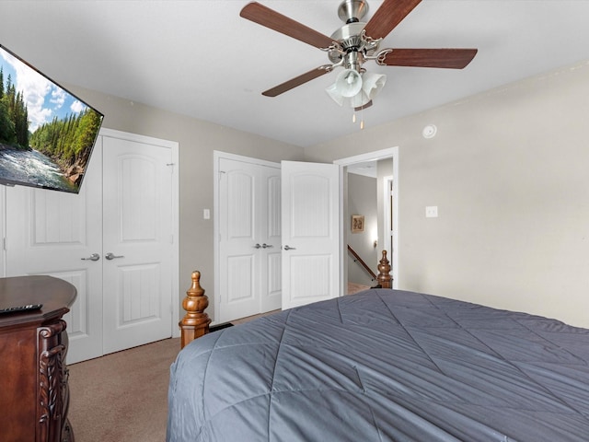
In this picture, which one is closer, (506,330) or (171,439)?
(171,439)

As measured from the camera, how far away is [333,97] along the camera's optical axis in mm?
1554

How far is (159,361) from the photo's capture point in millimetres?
2350

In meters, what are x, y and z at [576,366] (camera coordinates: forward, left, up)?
(0.84, -0.86, -0.44)

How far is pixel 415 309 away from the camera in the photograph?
4.56 ft

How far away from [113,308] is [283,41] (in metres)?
2.57

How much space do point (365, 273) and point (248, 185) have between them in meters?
3.57

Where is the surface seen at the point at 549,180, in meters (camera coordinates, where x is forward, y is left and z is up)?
(2.12, -1.96, 0.31)

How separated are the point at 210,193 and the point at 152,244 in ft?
2.63

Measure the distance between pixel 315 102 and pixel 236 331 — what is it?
223 cm

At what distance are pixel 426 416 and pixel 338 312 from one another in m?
0.75

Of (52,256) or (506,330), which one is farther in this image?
(52,256)

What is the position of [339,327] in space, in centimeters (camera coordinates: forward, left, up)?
(117, -19, -45)

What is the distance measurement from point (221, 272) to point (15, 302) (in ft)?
7.31

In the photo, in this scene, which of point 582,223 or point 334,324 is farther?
point 582,223

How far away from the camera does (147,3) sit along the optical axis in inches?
56.8

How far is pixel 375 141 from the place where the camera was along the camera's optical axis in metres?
3.25

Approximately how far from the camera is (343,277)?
374 centimetres

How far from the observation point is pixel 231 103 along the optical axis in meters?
2.64

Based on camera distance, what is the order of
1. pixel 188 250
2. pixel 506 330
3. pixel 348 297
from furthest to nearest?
pixel 188 250 → pixel 348 297 → pixel 506 330

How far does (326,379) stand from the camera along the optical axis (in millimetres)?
761

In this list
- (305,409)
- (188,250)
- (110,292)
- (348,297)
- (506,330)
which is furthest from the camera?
(188,250)

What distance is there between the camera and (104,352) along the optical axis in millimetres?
2422
